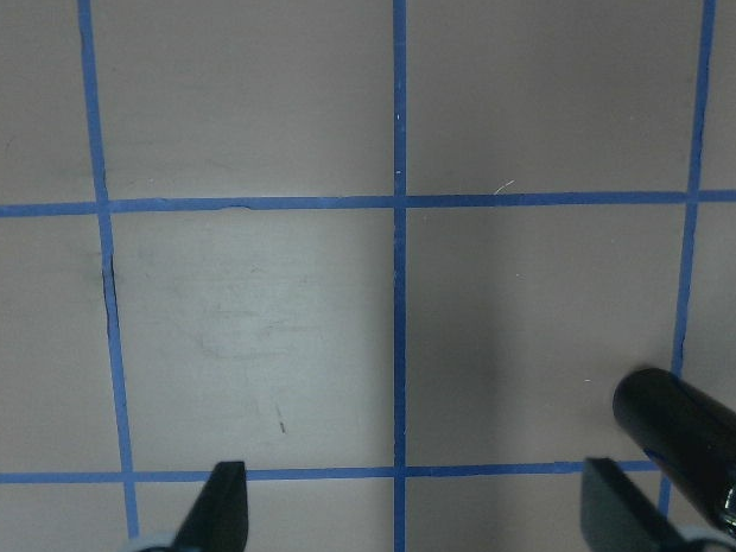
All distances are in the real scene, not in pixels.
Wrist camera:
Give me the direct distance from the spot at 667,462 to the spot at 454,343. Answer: They're about 17.7cm apart.
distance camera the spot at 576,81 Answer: I'd estimate 43.4cm.
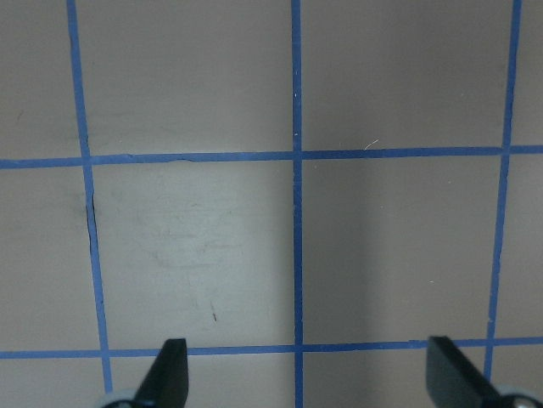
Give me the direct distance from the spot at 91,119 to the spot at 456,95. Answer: They're about 41.1cm apart.
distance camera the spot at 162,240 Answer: I'd estimate 46.4cm.
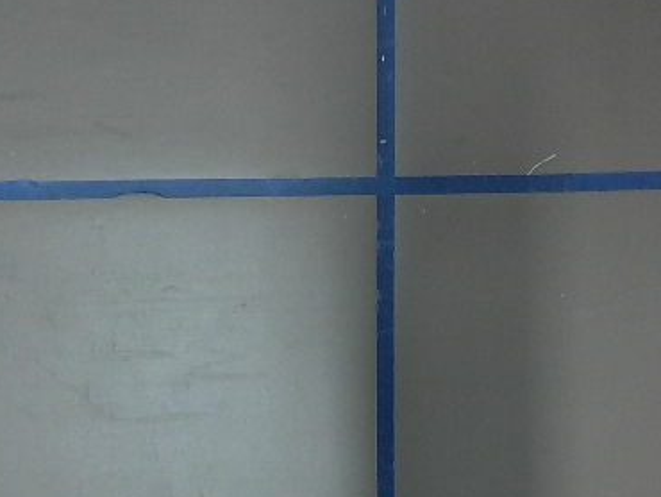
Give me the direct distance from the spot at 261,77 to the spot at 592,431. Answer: They're about 27.1cm apart.
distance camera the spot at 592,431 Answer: I'd estimate 46.9cm.
